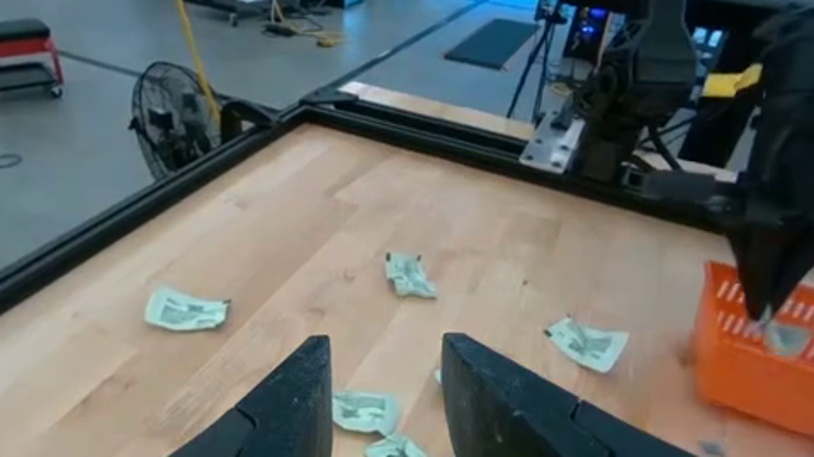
Operator: Checking alignment with the orange tray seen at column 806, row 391: does the arm go left or right?
Robot: Right.
Operator: How far forward is the orange tray, measured from the fingertips along where the gripper points? [inches] Round it. Spell it out.
Robot: Seven inches.
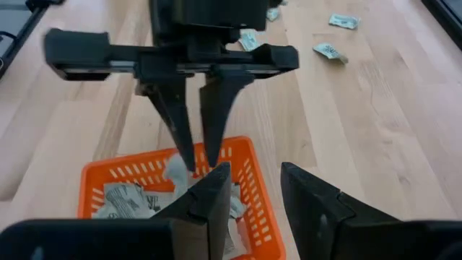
Operator: Checking alignment with the orange tray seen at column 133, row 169: does the arm go left or right?
Robot: Left.
Operator: How far forward is the orange tray, measured from the fingertips along where the gripper points? [inches] Round it. Spell it out.
Robot: Four inches.
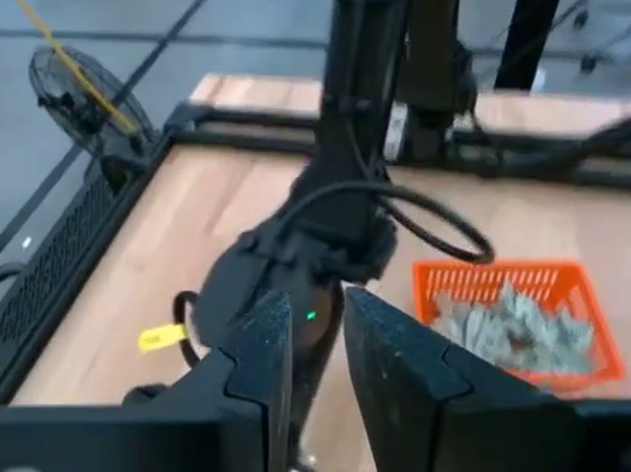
Operator: Checking alignment with the orange tray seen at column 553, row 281: does the arm go left or right?
Robot: Right.
Operator: How far forward is the orange tray, measured from the fingertips along where the gripper points? [inches] Round it. Spell it out.
Robot: Eleven inches.
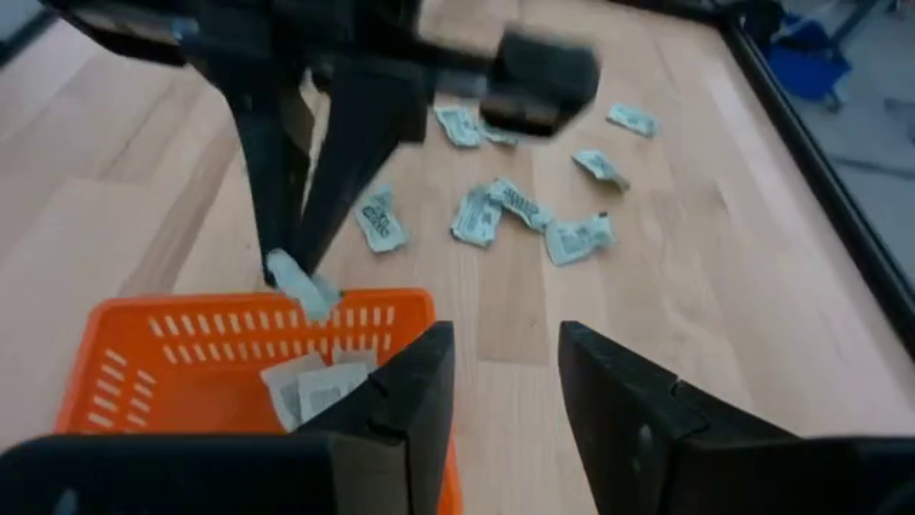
Operator: Checking alignment with the orange tray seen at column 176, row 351: does the arm go left or right?
Robot: Left.
Operator: How far forward is the orange tray, measured from the fingertips along where the gripper points? [inches] Round it. Spell it out.
Robot: Four inches.
